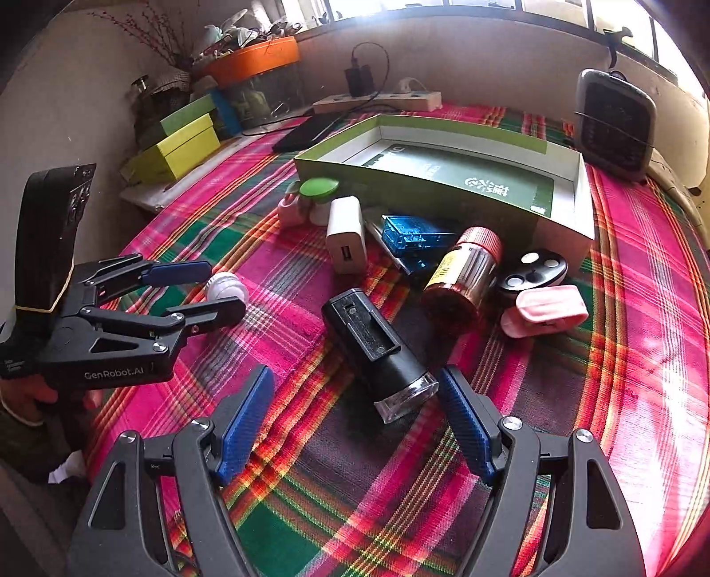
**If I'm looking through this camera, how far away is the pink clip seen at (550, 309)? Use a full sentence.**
Looking through the camera, the pink clip seen at (550, 309) is about 103 millimeters away.

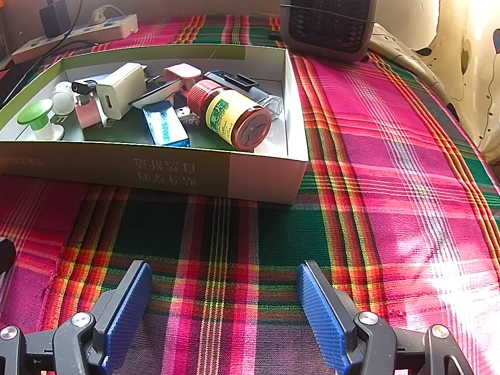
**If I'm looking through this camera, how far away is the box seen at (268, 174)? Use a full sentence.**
Looking through the camera, the box seen at (268, 174) is about 130 millimeters away.

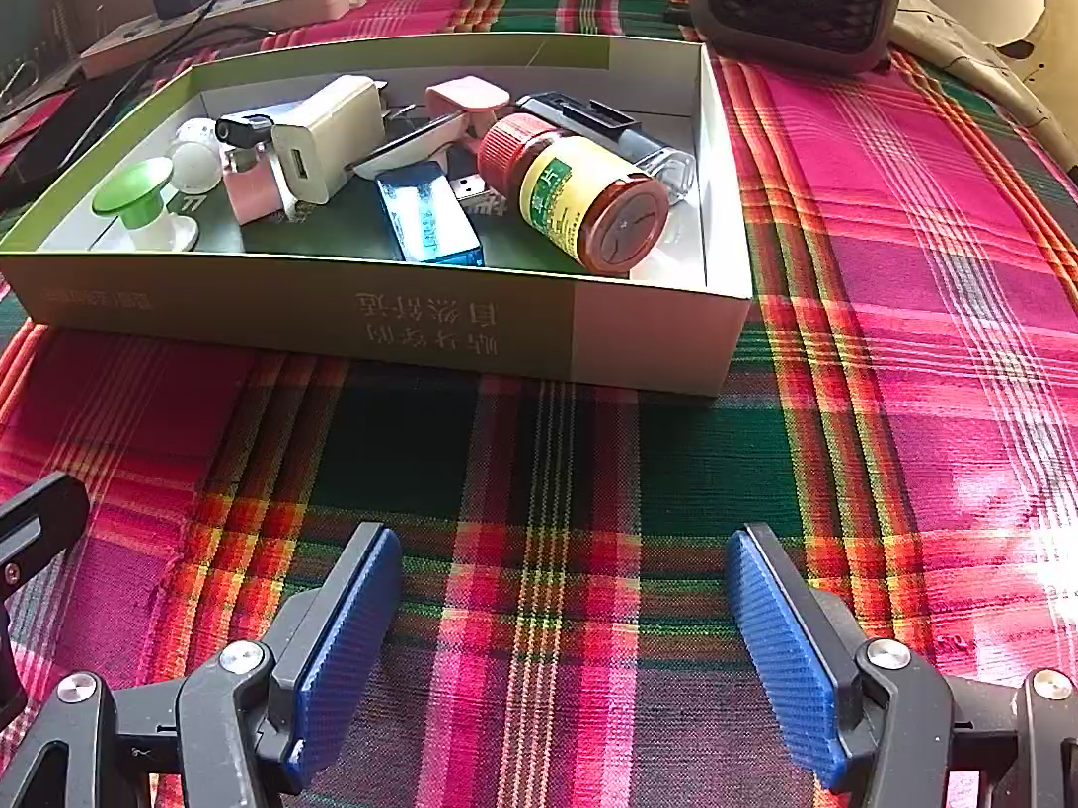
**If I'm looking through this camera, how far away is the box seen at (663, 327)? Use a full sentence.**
Looking through the camera, the box seen at (663, 327) is about 130 millimeters away.

